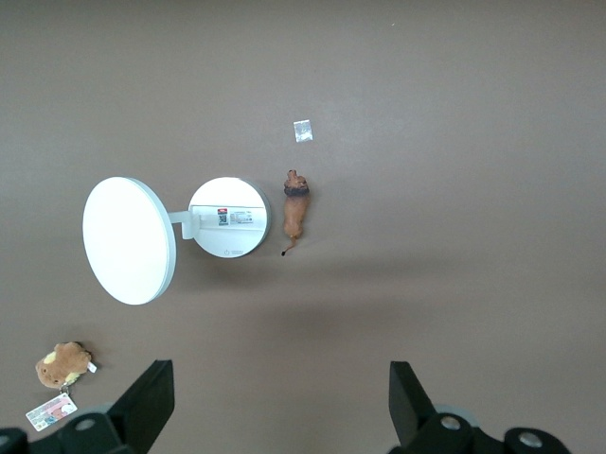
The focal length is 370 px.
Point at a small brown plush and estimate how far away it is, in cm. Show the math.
Location: (62, 366)
Opposite edges: (52, 353), (76, 379)
Size in the image = sqrt((76 - 52)**2 + (379 - 353)**2) = 35 px
Actual size ~ 5.7 cm
Distance = focal length * actual size / size in the image = 370 * 5.7 / 35 = 60.3 cm
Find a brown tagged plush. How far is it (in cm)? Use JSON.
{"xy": [295, 186], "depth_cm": 48.2}
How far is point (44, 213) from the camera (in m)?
0.583
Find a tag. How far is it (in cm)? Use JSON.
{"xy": [51, 411], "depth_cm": 62.0}
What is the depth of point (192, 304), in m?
0.583
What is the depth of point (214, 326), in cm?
58.5
